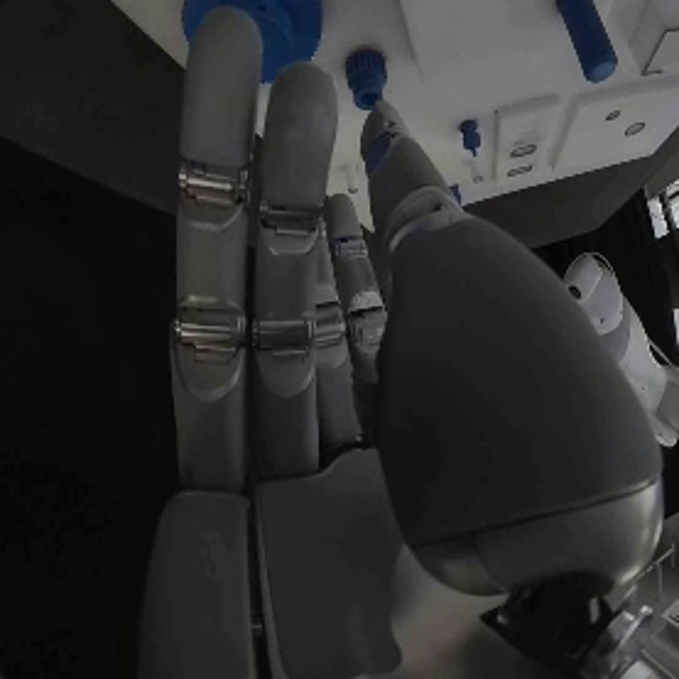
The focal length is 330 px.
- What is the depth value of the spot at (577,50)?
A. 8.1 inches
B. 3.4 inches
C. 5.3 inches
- B.
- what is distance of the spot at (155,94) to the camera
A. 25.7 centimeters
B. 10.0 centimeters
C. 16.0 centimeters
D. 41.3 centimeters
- C.
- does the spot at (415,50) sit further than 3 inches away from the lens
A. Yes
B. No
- A.
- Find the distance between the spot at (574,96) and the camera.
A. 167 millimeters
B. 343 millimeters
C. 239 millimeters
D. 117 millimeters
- A.
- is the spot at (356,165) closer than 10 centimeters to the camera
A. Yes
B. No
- B.
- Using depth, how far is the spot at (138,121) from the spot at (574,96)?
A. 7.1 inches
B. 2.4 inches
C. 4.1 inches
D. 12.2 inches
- D.
